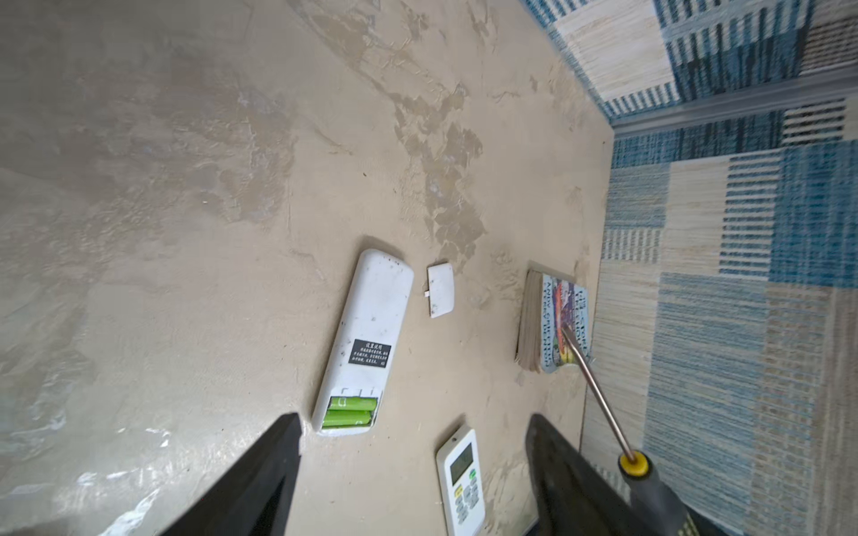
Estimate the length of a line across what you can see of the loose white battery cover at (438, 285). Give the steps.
Physical size ≈ 5.1 cm
Endpoints: (437, 262), (441, 315)
Apparent size = sqrt((441 - 437)^2 + (315 - 262)^2) = 53 px
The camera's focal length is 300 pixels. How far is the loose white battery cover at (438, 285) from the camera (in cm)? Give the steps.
Depth = focal length * physical size / apparent size = 300 * 5.1 / 53 = 28.9 cm
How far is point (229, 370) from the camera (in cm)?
18.5
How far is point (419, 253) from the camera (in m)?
0.29
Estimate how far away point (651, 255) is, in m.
0.63
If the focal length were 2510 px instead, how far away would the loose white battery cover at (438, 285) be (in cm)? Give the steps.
Depth = focal length * physical size / apparent size = 2510 * 5.1 / 53 = 241.5 cm
